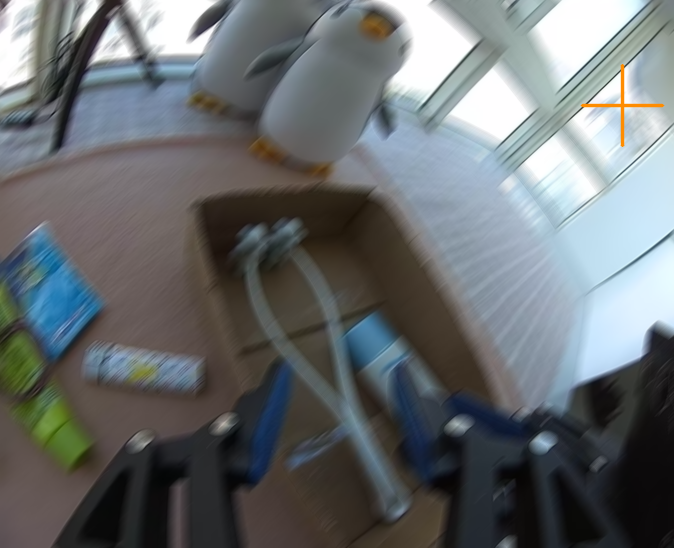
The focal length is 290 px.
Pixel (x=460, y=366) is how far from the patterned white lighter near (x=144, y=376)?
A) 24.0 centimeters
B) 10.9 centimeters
A
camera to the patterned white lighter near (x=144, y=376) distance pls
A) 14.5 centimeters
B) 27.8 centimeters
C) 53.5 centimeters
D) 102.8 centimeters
A
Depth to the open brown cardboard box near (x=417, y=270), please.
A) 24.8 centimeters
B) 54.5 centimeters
A
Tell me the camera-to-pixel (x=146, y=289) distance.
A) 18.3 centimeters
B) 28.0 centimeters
A
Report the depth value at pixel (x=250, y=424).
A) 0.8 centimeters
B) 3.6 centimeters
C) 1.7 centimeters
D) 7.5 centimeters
D
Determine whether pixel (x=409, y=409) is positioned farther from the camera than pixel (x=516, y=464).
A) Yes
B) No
A
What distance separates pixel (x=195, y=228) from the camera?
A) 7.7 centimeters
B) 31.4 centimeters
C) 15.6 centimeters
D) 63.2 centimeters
C
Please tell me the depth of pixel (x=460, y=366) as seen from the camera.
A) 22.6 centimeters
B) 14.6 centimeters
A
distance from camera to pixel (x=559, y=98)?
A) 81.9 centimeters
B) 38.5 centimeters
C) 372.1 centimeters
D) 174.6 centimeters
A
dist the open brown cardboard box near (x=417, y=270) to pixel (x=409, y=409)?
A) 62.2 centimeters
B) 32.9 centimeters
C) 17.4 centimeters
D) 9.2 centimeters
C
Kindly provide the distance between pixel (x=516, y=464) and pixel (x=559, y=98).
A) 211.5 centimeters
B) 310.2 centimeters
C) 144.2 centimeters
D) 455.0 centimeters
C
